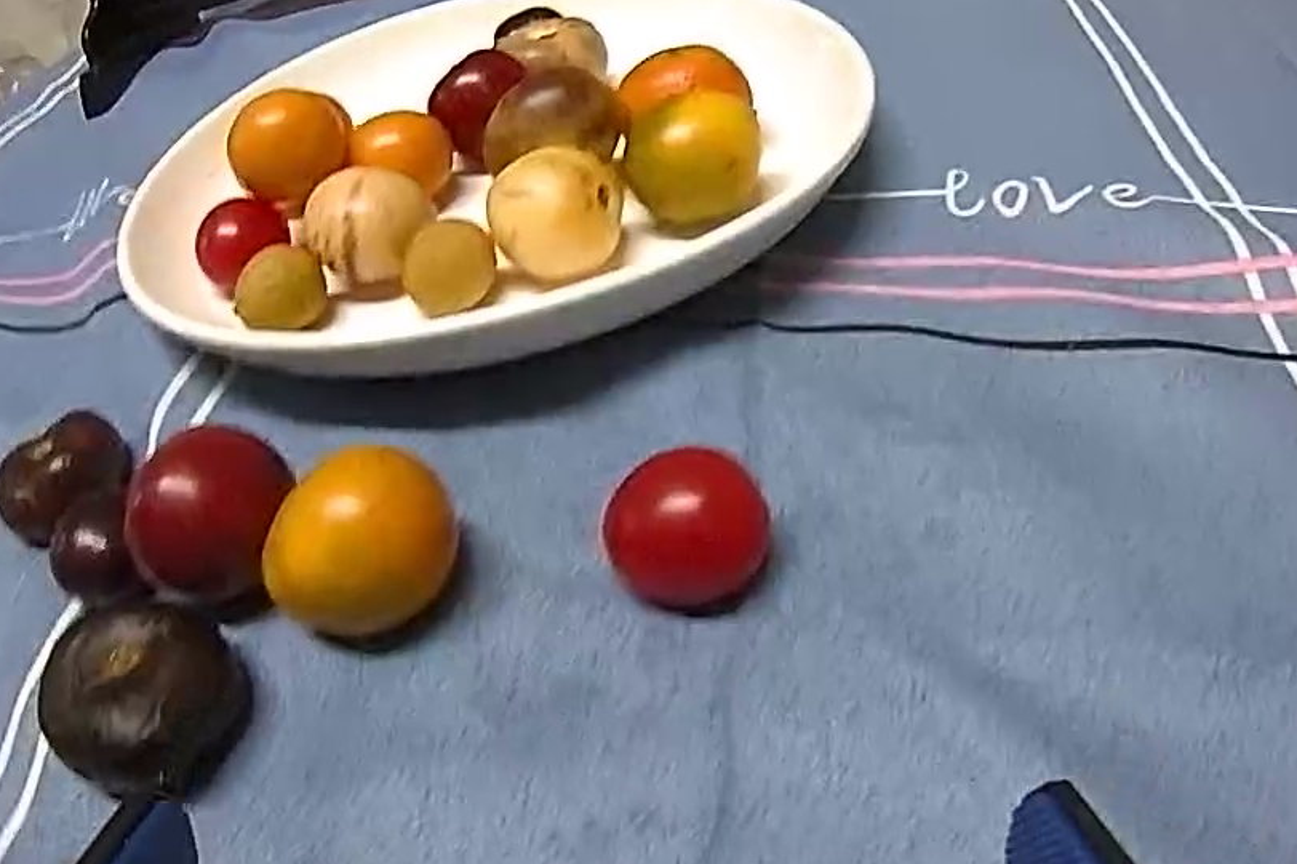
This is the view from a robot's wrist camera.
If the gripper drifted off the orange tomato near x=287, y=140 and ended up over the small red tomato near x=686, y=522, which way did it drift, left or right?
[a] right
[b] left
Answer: a
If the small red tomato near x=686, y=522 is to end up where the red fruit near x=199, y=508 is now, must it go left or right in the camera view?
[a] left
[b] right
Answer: a
